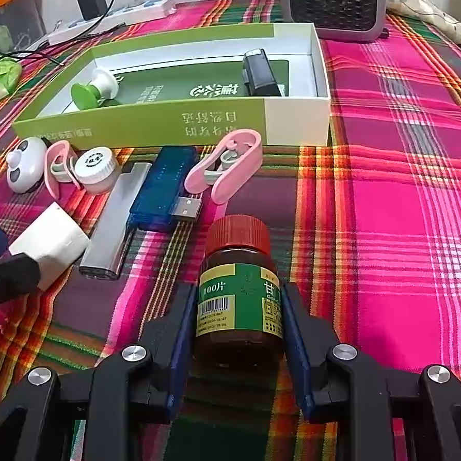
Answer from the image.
> For moving the brown pill bottle to the pink clip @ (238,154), state the direction in the image: up or down.
up
> Estimate the width of the pink clip: is it above 5 cm?
No.
> which direction in depth does the brown pill bottle travel to get to the pink clip: farther from the camera or closer to it?
farther
> Does the brown pill bottle measure under 1.3 cm across?
No.
